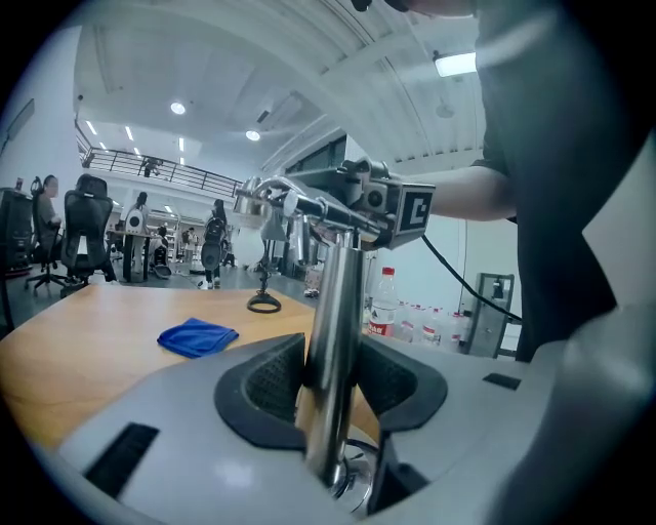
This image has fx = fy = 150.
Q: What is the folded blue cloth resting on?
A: The blue cloth is on the wooden table.
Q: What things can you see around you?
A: I can see a table, a folded cloth, a shiny cylinder, plastic bottles, office chairs and several people.
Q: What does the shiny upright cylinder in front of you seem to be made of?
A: Polished metal
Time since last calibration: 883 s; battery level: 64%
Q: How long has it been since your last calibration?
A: 883 seconds
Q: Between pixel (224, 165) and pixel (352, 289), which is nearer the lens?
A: pixel (352, 289)
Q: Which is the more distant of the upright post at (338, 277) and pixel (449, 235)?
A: pixel (449, 235)
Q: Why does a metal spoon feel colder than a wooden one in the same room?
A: Metal conducts heat away from your hand faster than wood does.
